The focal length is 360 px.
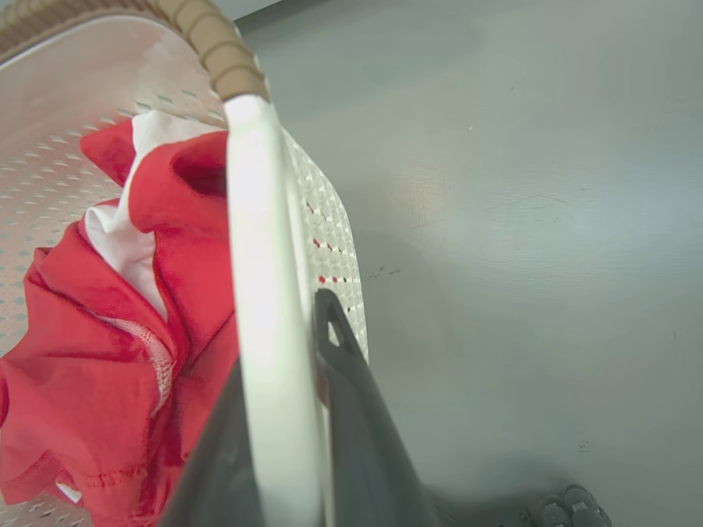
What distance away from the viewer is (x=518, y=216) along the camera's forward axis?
0.337m

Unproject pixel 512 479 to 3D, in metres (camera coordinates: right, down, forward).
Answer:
(0.147, 0.197, 0.326)

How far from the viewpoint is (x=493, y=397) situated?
33.7cm

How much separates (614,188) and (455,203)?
0.411 ft

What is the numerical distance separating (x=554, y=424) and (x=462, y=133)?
0.270 meters

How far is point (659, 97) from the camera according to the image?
0.322 metres

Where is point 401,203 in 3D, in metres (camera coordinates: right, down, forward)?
(0.046, -0.056, 0.352)

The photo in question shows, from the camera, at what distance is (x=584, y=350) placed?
322mm

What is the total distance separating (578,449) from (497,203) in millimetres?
226

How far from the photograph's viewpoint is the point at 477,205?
13.53 inches

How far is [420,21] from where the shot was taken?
33.9cm

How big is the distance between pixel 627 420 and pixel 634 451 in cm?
2.7

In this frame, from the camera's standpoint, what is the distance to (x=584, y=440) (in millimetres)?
315

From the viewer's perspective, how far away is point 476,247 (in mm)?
345

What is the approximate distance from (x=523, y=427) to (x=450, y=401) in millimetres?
66

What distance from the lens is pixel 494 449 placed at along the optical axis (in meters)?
0.332

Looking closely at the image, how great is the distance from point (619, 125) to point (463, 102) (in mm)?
127

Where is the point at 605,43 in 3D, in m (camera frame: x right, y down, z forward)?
(0.211, -0.183, 0.327)
